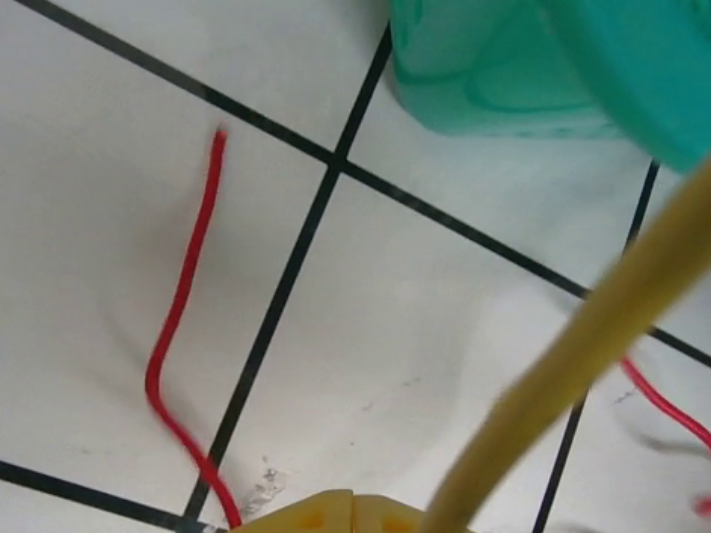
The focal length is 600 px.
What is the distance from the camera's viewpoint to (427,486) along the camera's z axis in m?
0.163

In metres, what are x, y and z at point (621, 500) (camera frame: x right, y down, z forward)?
(0.085, 0.075, 0.186)

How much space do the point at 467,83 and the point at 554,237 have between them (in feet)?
0.252

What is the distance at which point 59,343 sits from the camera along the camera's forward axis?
0.134 meters

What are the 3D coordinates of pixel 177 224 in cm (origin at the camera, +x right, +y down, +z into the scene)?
(-4.3, -1.0, 14.6)

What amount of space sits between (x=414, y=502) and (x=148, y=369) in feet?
0.263

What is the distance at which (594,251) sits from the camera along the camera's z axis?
19.0 centimetres

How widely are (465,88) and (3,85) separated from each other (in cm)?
10.3

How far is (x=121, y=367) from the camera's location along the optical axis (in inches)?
5.45

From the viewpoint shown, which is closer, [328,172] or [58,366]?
[58,366]

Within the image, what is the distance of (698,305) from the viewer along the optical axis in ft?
0.668

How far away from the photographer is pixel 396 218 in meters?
0.166

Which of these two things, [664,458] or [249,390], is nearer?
[249,390]

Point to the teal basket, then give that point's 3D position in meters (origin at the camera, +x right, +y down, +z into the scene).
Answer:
(530, 46), at (0.027, -0.034, 0.094)

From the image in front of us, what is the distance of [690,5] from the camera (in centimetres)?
20.9

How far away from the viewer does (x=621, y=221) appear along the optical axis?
19.5 centimetres

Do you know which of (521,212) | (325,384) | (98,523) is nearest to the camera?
(98,523)

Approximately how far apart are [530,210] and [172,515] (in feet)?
0.429

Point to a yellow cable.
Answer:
(606,346)
